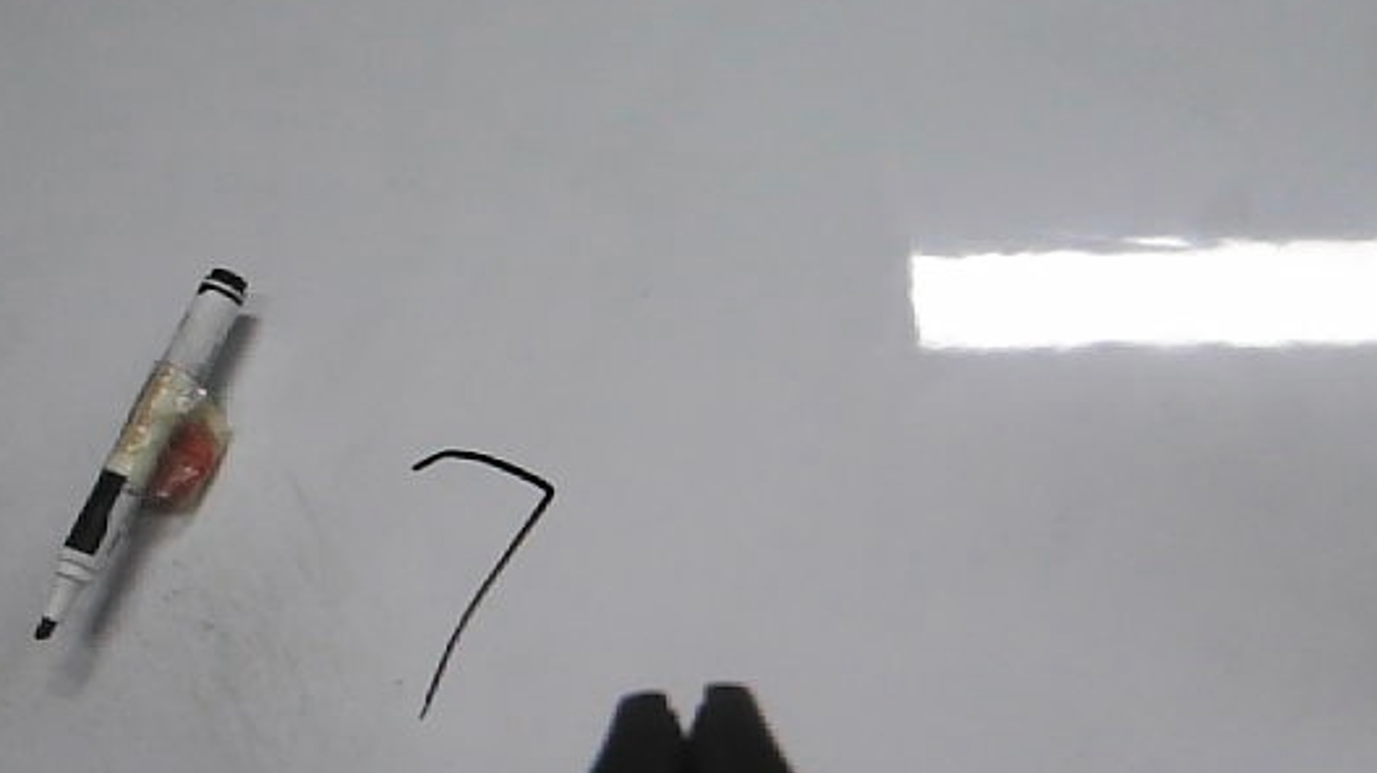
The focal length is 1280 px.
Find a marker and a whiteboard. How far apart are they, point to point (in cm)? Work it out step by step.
Marker: at (171, 393), depth ≈ 43.8 cm
Whiteboard: at (578, 139), depth ≈ 45.5 cm
Difference across the image ≈ 16.4 cm
Depth difference = 45.5 − 43.8 = 1.7 cm
Straight-line distance = √(difference across the image² + depth difference²) = √(16.4² + 1.7²) = 16.5 cm
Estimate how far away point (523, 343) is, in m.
0.429
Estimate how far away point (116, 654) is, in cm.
43.3
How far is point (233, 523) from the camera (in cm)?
43.8
